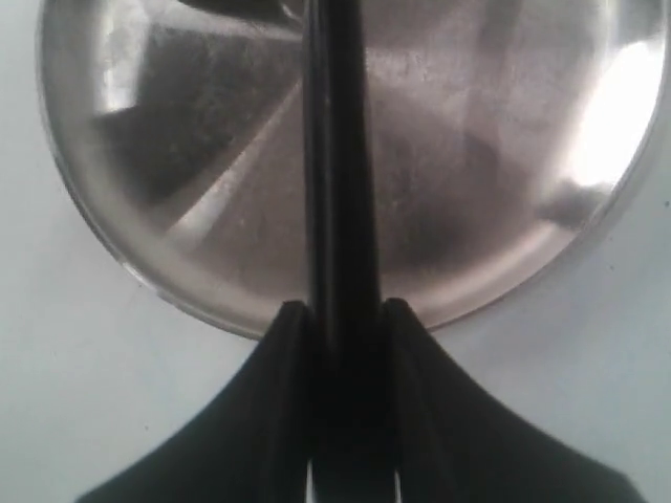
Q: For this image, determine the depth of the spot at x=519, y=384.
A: 22.1 cm
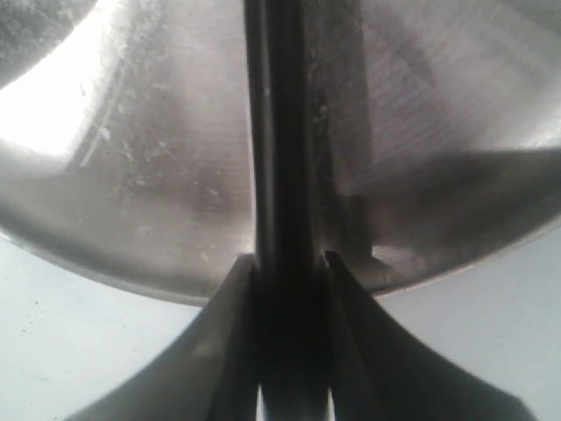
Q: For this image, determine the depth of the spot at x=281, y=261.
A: 10.5 cm
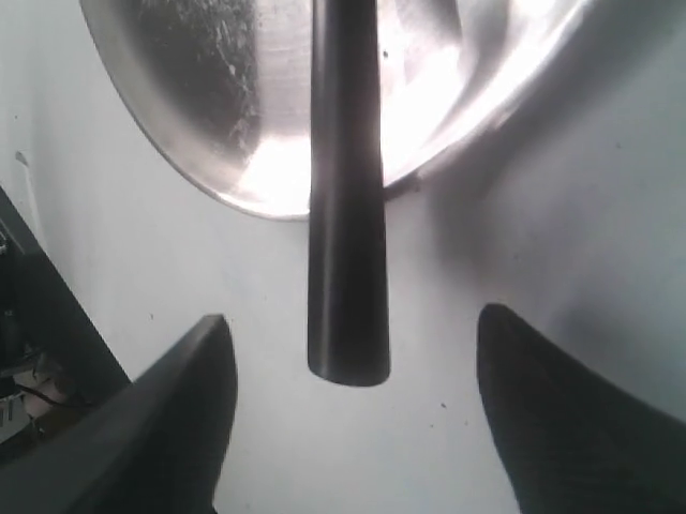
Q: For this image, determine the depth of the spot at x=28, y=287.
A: 45.4 cm
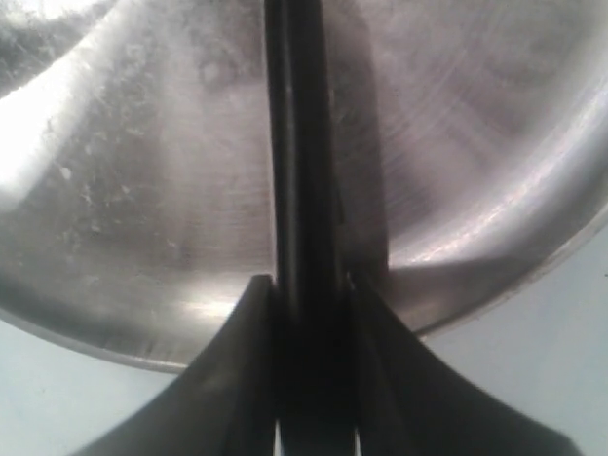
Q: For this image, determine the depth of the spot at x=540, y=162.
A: 13.5 cm
